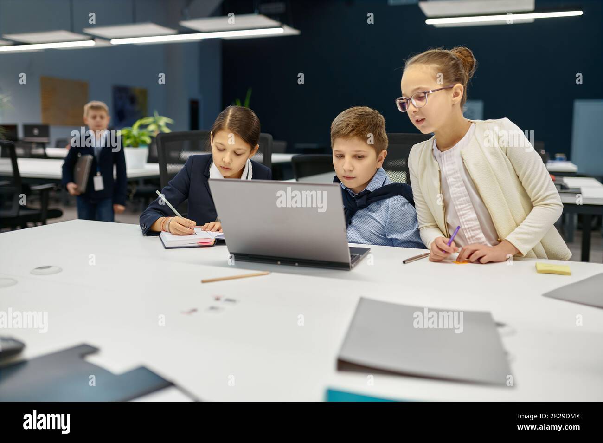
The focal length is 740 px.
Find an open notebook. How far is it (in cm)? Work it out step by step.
Position in the image: (190, 239)
Edge pixels: (161, 240), (223, 237)
Apparent size = √((223 - 161)² + (240 - 237)²) = 62 px
Physical size ≈ 17.9 cm
Depth = focal length × physical size / apparent size = 740 × 17.9 / 62 = 213.6 cm
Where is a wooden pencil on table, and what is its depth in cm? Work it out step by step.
Position in the image: (234, 277)
Edge pixels: (201, 281), (269, 273)
Apparent size = √((269 - 201)² + (281 - 273)²) = 68 px
Physical size ≈ 16.3 cm
Depth = focal length × physical size / apparent size = 740 × 16.3 / 68 = 177.4 cm
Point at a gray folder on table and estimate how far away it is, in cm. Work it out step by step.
Position in the image: (424, 344)
Edge pixels: (345, 335), (506, 355)
Apparent size = √((506 - 345)² + (355 - 335)²) = 162 px
Physical size ≈ 29.9 cm
Depth = focal length × physical size / apparent size = 740 × 29.9 / 162 = 136.6 cm
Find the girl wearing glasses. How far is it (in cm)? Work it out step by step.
Position in the image: (473, 170)
Edge pixels: (413, 56), (518, 255)
Apparent size = √((518 - 413)² + (255 - 56)²) = 225 px
Physical size ≈ 63.9 cm
Depth = focal length × physical size / apparent size = 740 × 63.9 / 225 = 210.2 cm
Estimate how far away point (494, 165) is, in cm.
208.1
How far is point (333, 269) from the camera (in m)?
1.829
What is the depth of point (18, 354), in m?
1.344
